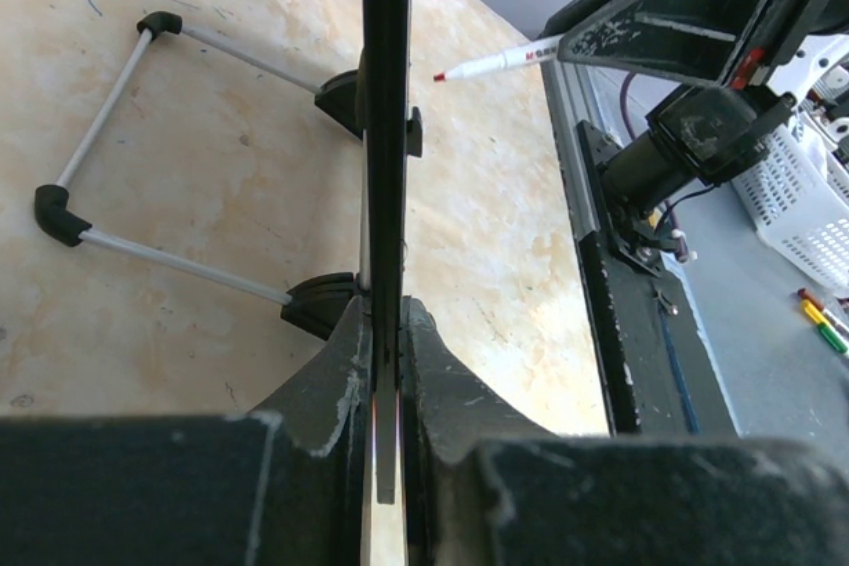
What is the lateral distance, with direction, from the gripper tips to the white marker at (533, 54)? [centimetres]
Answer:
right 6.8
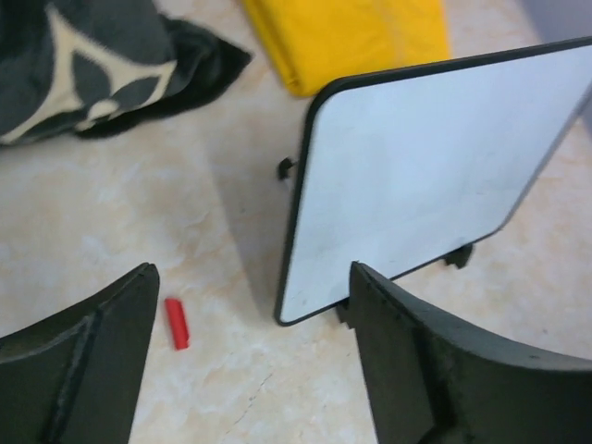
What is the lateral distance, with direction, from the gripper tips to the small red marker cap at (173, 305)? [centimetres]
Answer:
left 6.4
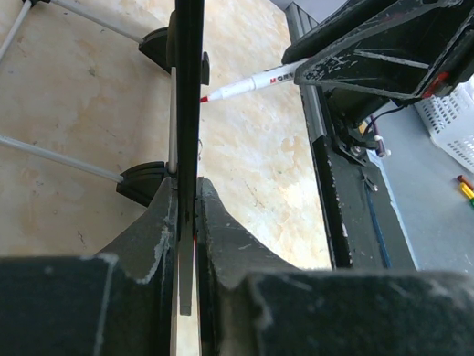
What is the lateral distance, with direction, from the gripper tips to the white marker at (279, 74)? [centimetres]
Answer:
right 5.5
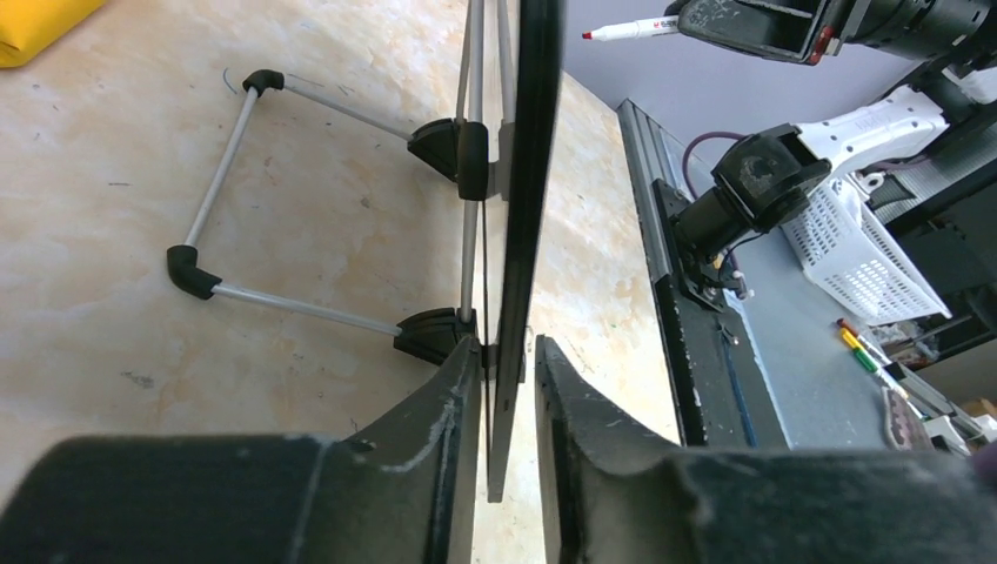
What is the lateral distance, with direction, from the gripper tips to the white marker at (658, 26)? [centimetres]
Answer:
right 8.9
